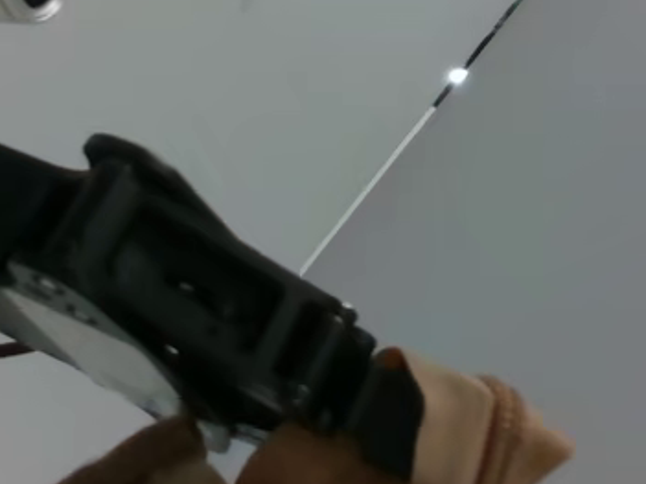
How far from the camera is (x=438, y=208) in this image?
2.382 ft

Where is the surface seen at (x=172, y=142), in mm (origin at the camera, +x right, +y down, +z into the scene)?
(-100, -66, 734)

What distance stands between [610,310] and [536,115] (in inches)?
6.16

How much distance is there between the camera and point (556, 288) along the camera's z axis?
644 millimetres

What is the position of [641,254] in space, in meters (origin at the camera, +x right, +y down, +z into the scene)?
(0.177, 0.007, 0.625)

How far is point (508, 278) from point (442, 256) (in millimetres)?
53

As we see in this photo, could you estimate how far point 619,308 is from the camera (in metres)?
0.616

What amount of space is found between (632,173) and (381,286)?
172 mm

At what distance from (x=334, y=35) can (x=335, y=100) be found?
0.146ft

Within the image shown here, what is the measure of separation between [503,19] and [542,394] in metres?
0.303

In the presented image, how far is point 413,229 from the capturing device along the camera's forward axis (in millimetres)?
730

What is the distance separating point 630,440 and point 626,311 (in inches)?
2.86

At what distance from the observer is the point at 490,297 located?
0.668 metres

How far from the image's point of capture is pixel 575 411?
601 mm

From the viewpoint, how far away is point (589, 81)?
0.706m

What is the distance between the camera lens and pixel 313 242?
0.788m

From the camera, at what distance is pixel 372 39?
2.486 feet

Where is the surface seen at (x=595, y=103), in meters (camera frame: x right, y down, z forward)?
(0.170, -0.086, 0.695)
